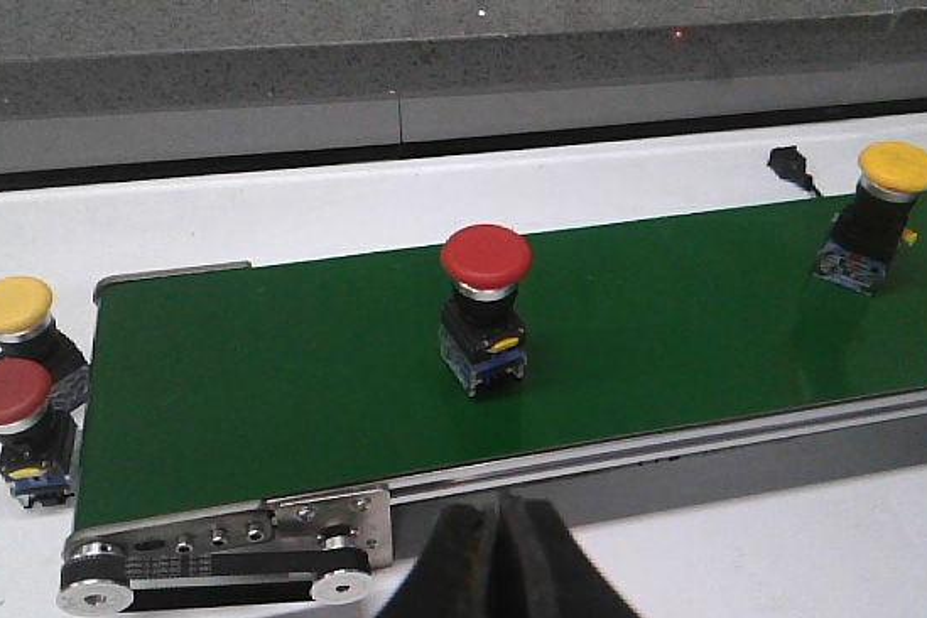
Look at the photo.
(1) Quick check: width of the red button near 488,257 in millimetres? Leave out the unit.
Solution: 37
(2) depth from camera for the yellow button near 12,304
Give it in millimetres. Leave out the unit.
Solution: 417
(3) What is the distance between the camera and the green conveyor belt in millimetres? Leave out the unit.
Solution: 398
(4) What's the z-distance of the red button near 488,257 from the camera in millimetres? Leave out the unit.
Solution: 345
